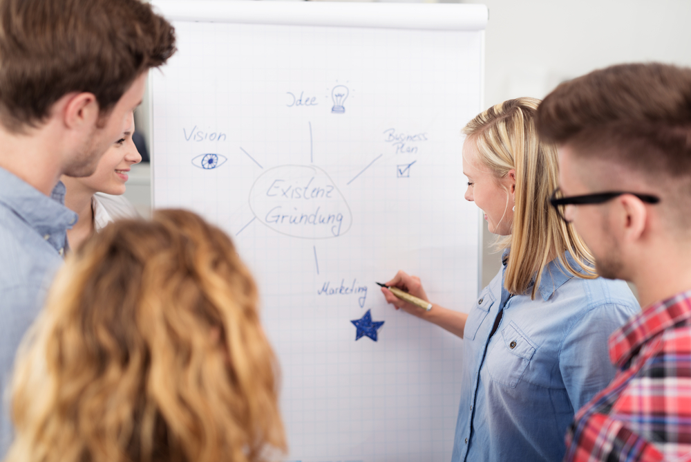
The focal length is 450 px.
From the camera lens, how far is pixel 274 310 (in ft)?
4.19

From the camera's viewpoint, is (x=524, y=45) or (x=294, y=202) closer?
(x=294, y=202)

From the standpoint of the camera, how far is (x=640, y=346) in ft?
2.13

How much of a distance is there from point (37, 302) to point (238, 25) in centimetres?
88

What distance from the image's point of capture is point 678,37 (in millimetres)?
1683

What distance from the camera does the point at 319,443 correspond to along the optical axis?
130 centimetres

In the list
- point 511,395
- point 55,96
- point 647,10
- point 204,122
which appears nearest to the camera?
point 55,96

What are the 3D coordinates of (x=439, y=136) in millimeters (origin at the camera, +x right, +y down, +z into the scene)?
(271, -271, 1298)

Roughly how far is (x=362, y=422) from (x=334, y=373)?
0.55 feet

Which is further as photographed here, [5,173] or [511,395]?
[511,395]

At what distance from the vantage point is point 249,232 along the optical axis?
126 centimetres

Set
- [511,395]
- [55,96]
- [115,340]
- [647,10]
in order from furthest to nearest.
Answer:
[647,10] > [511,395] > [55,96] > [115,340]

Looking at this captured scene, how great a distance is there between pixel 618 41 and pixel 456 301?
1190mm

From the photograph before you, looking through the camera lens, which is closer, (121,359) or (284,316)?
(121,359)

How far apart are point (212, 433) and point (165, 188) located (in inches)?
35.0

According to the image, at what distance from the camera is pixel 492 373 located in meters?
1.02

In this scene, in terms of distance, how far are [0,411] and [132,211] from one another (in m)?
0.95

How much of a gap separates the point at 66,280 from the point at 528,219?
86cm

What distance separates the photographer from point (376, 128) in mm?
1274

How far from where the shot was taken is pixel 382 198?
1.29 metres

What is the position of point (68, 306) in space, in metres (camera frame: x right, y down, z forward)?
(-0.31, 0.08, 0.50)

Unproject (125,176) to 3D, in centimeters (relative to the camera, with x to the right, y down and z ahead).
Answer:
(-66, -16, 135)

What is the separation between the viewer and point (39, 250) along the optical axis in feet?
2.38
